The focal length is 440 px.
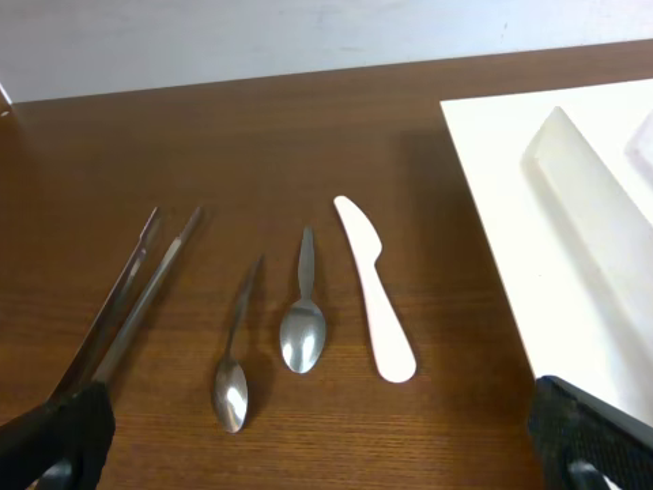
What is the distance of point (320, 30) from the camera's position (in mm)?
556

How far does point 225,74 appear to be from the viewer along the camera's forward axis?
0.602 m

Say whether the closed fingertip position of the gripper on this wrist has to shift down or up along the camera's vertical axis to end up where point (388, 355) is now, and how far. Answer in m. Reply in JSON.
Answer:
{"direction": "down", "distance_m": 0.032}

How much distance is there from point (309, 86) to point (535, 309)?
0.401m

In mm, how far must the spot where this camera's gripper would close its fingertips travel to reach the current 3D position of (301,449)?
153

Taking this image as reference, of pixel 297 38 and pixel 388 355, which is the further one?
pixel 297 38

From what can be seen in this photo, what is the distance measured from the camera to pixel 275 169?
0.427 meters

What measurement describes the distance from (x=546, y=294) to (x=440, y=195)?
122 millimetres

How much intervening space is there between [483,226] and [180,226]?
0.816 ft

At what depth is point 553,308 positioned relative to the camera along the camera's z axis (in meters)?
0.274

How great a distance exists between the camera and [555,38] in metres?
0.545

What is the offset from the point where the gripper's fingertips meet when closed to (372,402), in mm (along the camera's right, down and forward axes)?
(27, 53, 149)

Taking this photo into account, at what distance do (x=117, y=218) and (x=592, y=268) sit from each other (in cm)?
38.4

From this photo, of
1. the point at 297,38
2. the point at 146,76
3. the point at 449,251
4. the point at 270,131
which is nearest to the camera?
the point at 449,251

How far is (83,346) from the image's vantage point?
0.297m

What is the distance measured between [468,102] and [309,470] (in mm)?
306

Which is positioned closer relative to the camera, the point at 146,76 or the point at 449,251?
the point at 449,251

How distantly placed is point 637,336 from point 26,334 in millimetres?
396

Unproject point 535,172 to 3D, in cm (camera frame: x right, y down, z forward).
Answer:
(17.6, -6.1, 37.2)

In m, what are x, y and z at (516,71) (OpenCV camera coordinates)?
(0.223, -0.204, 0.517)

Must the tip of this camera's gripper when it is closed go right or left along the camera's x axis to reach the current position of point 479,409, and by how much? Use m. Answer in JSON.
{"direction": "right", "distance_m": 0.083}

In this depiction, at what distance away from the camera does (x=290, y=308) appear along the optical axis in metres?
0.284

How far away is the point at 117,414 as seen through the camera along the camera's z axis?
0.842 feet

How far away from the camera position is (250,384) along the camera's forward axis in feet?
0.857

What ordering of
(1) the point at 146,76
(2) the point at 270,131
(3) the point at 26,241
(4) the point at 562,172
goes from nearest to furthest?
(4) the point at 562,172 < (3) the point at 26,241 < (2) the point at 270,131 < (1) the point at 146,76

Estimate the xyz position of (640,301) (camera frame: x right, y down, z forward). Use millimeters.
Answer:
(180, 32, 251)

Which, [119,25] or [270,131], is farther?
[119,25]
